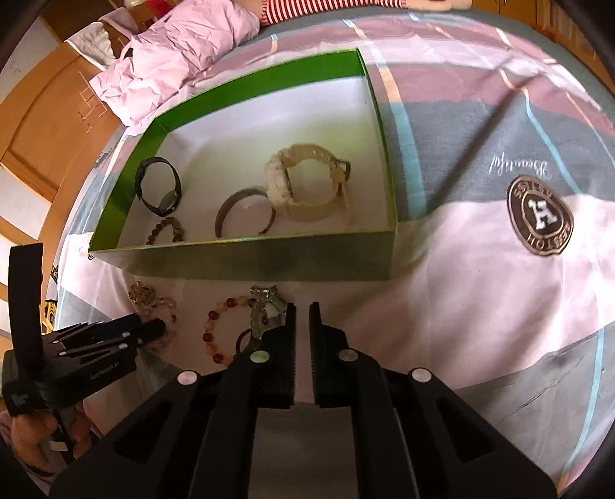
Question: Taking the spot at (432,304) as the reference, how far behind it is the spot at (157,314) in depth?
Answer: approximately 64 mm

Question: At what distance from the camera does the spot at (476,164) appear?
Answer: approximately 144 mm

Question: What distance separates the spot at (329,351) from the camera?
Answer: approximately 81 mm

